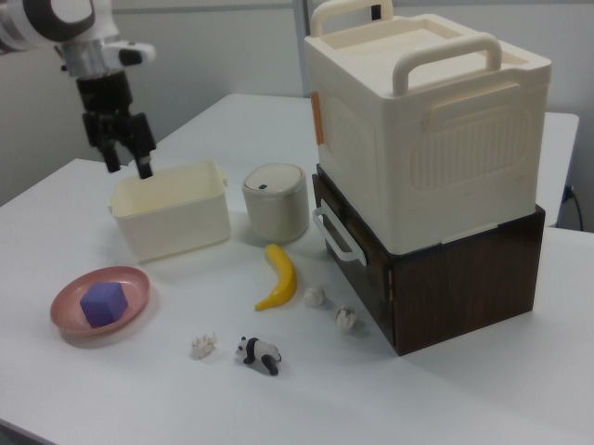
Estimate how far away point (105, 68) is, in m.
0.821
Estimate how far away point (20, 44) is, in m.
0.741
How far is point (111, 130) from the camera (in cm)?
87.0
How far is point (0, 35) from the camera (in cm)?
73.0
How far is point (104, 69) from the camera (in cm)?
82.1
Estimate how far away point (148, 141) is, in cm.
86.6
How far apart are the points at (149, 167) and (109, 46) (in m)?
0.187
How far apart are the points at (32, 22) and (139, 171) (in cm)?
26.2
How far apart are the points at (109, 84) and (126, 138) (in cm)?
8.4
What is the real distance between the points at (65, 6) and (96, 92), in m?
0.140
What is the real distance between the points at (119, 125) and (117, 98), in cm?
4.2
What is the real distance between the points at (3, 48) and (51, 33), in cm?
8.8
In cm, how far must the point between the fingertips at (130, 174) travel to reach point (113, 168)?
4.4
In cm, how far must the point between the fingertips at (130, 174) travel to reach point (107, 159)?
5.1
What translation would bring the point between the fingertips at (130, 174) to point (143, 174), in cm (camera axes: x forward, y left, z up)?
-3.9, -3.2, -0.3
